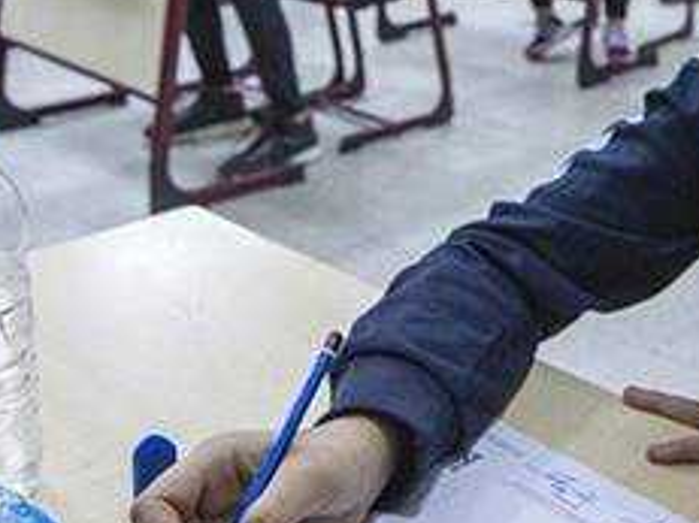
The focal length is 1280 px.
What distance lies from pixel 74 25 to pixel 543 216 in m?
2.98

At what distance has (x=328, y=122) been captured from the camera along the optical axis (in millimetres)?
4178

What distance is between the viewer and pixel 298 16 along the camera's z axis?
19.0 feet

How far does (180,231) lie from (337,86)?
323 cm

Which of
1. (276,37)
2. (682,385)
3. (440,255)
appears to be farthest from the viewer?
(276,37)

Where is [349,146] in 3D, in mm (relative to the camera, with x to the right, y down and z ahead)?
(2, -351, 3898)

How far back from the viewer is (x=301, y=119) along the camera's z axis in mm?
3807

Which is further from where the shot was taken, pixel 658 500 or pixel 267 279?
pixel 267 279

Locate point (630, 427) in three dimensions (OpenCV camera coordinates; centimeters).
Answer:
(19, 11, 88)

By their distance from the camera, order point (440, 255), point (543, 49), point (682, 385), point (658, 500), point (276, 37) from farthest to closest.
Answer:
point (543, 49)
point (276, 37)
point (682, 385)
point (440, 255)
point (658, 500)

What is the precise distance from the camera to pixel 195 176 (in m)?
3.73

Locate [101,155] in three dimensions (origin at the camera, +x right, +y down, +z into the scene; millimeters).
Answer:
(-738, -323, 3932)

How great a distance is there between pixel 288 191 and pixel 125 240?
7.87 feet

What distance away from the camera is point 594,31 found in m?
4.72

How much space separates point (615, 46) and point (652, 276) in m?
3.93

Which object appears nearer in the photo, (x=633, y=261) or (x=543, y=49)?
(x=633, y=261)

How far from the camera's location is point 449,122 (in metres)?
4.15

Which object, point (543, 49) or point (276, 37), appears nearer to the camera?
point (276, 37)

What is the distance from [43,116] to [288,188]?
1117 millimetres

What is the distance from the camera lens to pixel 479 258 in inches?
38.2

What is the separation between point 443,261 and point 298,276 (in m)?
0.18

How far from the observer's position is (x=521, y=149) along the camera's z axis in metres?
3.90

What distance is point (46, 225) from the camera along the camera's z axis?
334 cm
